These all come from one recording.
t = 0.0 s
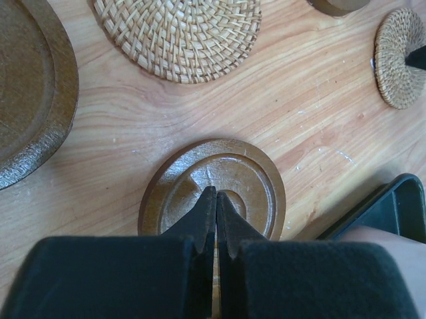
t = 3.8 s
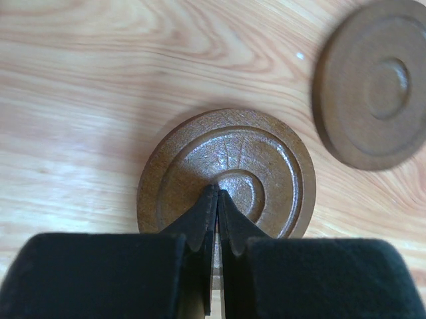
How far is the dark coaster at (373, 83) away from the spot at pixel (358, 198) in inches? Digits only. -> 3.3
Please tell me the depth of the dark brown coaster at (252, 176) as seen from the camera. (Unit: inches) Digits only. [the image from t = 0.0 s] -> 7.2
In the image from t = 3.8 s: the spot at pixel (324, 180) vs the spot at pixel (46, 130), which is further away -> spot at pixel (324, 180)
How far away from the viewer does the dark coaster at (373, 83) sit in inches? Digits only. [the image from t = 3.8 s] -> 6.6
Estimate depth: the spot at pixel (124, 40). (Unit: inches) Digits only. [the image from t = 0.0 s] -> 5.3
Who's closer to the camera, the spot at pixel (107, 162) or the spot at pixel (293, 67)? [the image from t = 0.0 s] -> spot at pixel (107, 162)
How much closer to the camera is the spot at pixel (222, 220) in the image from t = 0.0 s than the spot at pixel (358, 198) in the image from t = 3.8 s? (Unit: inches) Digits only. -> 3.8
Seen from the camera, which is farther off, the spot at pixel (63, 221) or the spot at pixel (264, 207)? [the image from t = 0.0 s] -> spot at pixel (264, 207)
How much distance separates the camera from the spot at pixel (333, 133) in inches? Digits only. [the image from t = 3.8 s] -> 6.4
